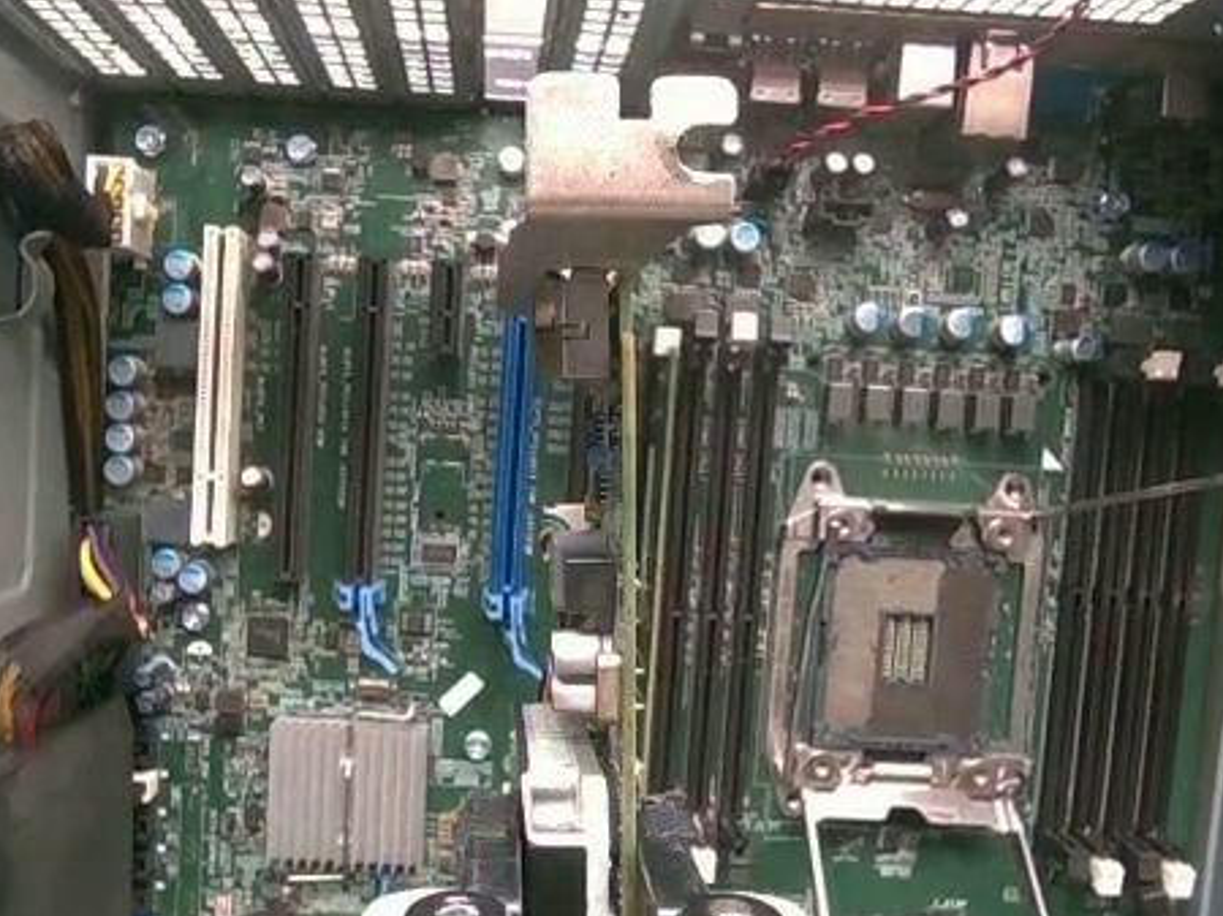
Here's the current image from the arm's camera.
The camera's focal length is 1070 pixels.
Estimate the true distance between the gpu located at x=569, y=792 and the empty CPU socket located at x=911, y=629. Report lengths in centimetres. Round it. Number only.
20
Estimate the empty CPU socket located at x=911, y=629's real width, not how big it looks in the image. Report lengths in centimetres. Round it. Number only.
5
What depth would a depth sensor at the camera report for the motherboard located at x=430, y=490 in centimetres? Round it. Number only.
30
